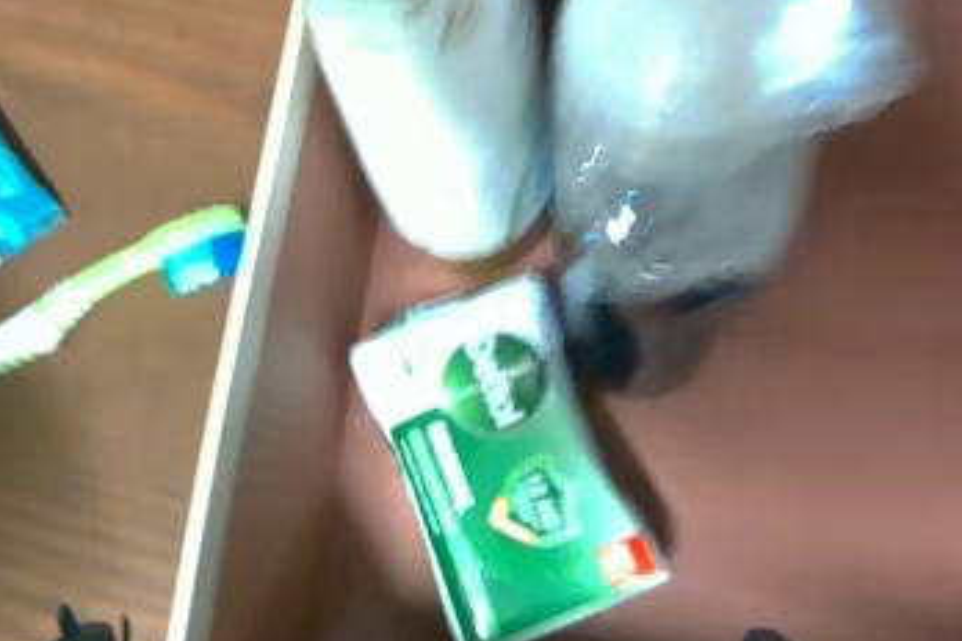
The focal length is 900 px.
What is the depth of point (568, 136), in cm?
16.4
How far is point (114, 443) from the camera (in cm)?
28.1
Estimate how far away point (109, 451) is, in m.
0.280
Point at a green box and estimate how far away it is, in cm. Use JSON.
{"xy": [512, 465], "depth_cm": 22.7}
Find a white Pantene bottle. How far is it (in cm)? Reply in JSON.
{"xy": [421, 70], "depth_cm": 14.1}
